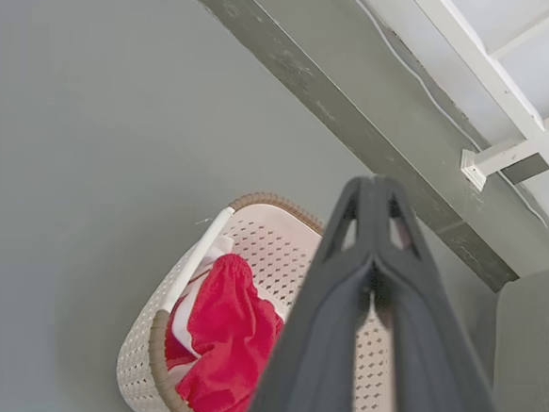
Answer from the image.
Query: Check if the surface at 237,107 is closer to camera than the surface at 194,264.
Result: no
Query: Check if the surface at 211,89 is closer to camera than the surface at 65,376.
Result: no
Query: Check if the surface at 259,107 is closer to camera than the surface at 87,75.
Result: no
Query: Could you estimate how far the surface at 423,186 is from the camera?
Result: 32.3 inches
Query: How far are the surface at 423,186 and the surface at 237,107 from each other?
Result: 14.4 inches
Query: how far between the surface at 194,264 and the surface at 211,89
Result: 14.8 inches
